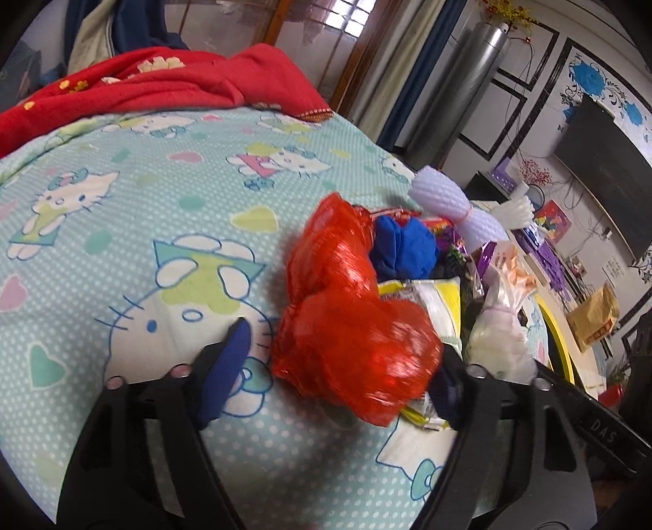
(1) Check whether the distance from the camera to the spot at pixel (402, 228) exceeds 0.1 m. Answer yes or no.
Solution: Yes
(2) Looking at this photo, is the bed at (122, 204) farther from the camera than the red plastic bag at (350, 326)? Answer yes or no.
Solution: Yes
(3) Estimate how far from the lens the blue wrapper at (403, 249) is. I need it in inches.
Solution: 6.7 in
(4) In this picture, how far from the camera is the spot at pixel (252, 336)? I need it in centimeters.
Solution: 11.0 cm
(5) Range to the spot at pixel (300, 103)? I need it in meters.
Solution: 0.367 m
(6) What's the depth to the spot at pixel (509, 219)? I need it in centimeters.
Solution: 24.9 cm
